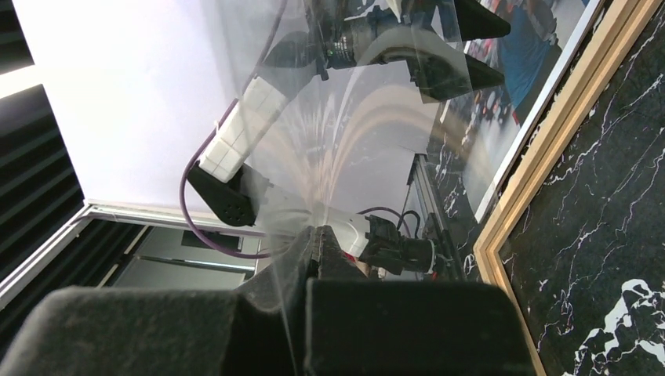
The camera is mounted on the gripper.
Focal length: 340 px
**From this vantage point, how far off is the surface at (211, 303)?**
3.4 cm

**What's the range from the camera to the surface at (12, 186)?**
210.8 cm

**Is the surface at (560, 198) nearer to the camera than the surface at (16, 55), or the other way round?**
the surface at (560, 198)

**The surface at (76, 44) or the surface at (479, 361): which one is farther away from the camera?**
the surface at (76, 44)

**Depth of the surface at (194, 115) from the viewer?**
84.0 cm

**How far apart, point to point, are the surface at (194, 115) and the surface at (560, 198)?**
79.0 cm

